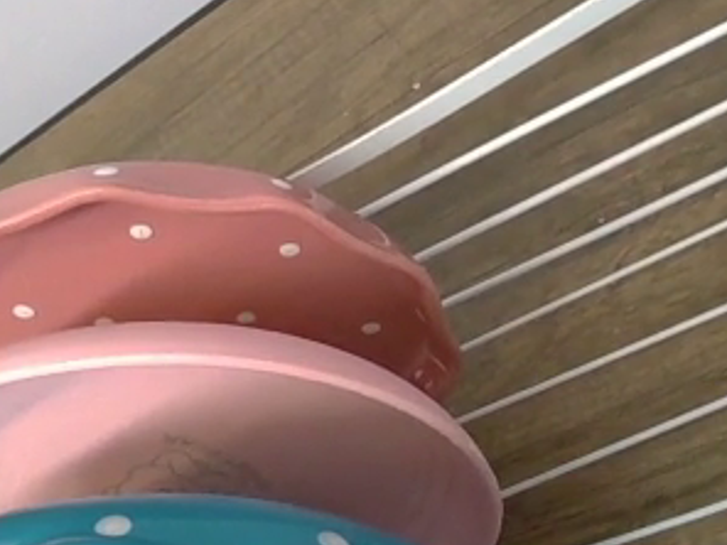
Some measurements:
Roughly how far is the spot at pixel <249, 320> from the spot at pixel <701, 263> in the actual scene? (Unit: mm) about 172 millimetres
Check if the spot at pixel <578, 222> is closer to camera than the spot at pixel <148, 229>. no
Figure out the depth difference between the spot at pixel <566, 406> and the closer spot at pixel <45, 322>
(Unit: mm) about 67 millimetres
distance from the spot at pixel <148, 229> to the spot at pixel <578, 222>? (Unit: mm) about 197 millimetres
